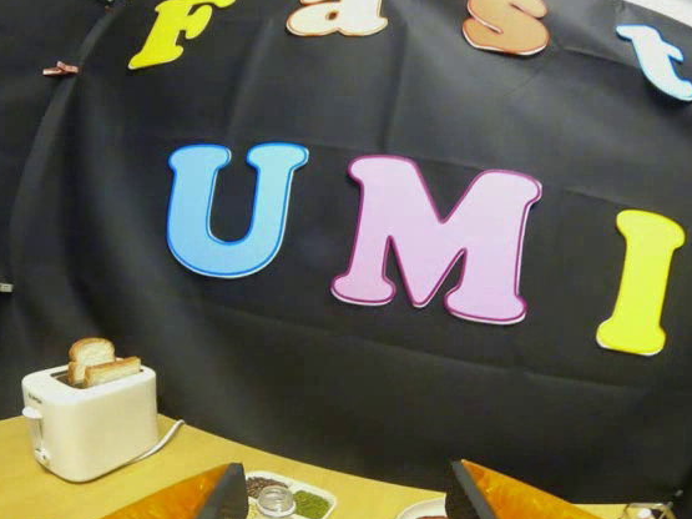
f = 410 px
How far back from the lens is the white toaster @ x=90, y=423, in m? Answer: 0.443 m
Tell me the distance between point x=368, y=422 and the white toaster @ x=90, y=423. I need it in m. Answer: 0.480 m
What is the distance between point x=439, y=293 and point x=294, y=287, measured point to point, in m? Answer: 0.264 m
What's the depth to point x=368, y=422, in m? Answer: 0.692 m
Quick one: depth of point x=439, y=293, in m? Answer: 0.693 m
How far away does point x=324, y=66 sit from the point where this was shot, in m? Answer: 0.799 m
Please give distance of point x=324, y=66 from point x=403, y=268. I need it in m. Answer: 0.530 m
